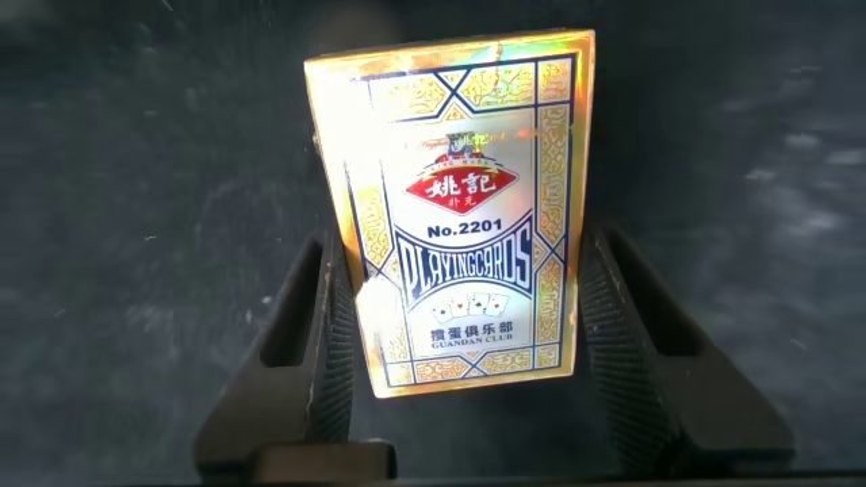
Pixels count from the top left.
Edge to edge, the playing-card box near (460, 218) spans 0.057 m.
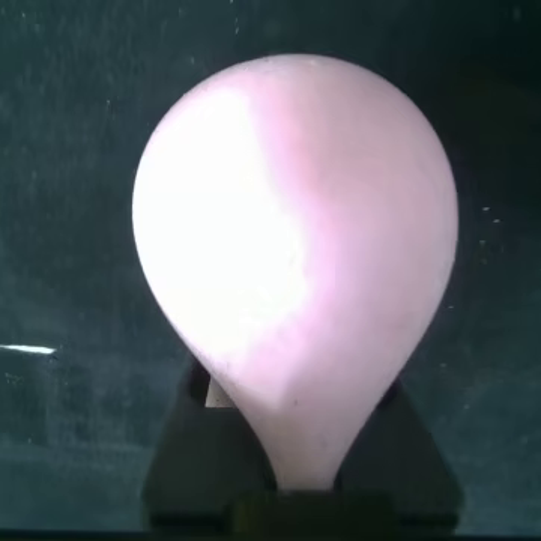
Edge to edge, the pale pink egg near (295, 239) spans 0.056 m.
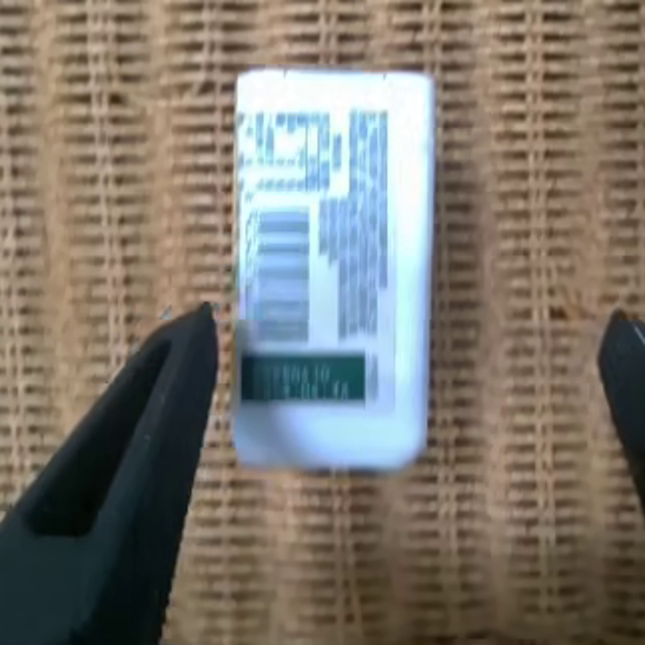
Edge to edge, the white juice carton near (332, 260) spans 0.039 m.
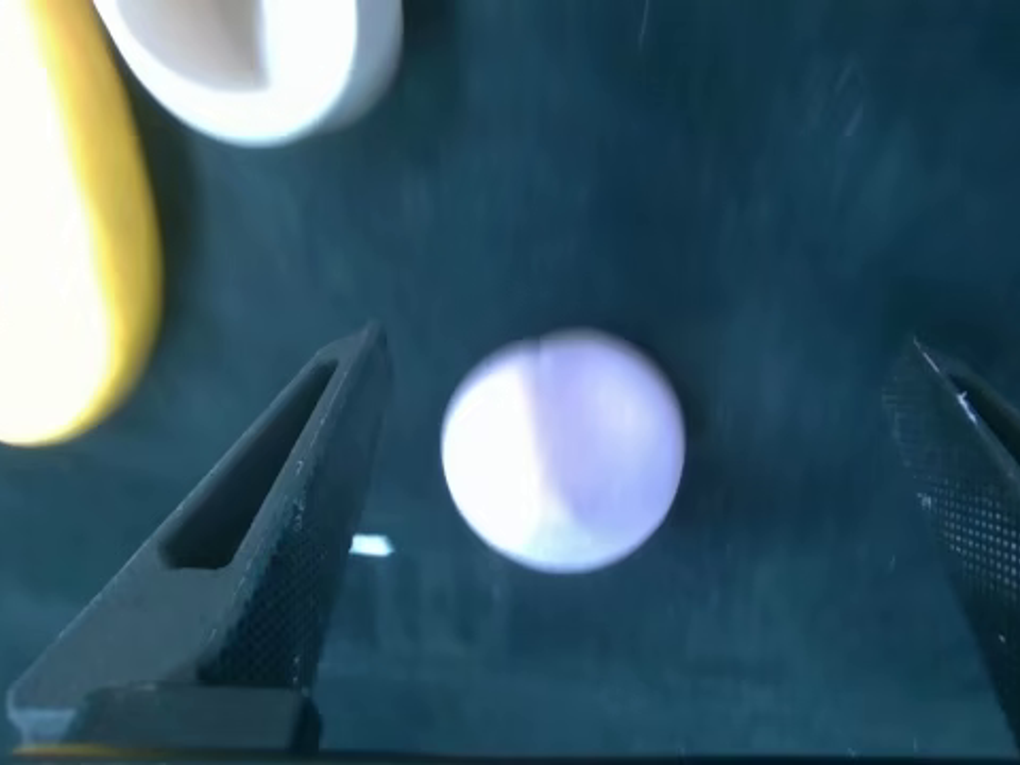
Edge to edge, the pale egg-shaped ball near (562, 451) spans 0.067 m.
